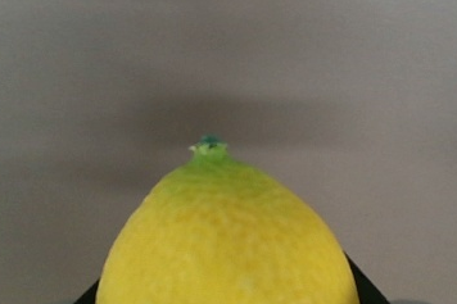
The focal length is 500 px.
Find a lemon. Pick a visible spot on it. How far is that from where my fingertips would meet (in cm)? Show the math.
Where the fingertips would meet: pixel (238, 262), depth ≈ 16.4 cm
Lemon: pixel (226, 290), depth ≈ 9.7 cm
Forward = object depth − fingertip depth = 9.7 − 16.4 = -6.7 cm
Right of the fingertips ≈ 0.2 cm
Down from the fingertips ≈ -1.9 cm
Total distance = √(forward² + right² + down²) = √((-6.7)² + 0.2² + (-1.9)²) = 7.0 cm
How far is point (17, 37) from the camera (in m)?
0.287
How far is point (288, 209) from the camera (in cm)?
11.8
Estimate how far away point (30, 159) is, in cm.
31.1
